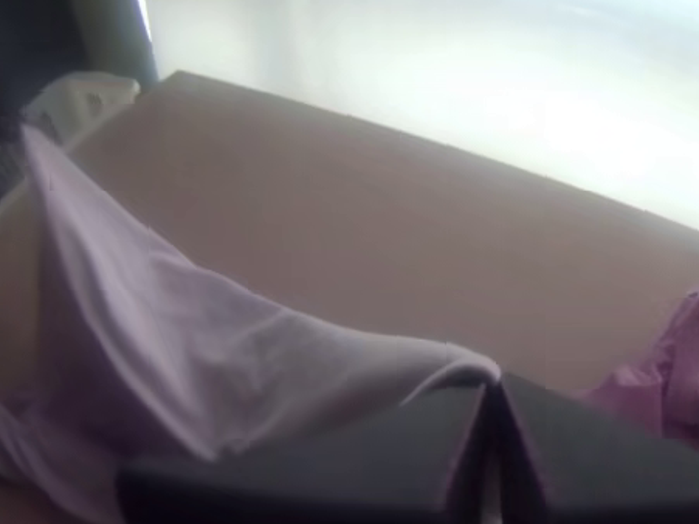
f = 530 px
- range to the spot at 267,205: 62 cm
- range the spot at 267,205 to the spot at 360,148: 14 cm
- the spot at 549,383 camera range: 41 cm
- the spot at 117,86 range from camera: 95 cm
- the spot at 323,267 distance from viewpoint: 54 cm
- range to the spot at 179,206: 65 cm
- distance between the spot at 307,141 and the spot at 179,206: 19 cm
- range to the spot at 307,141: 69 cm
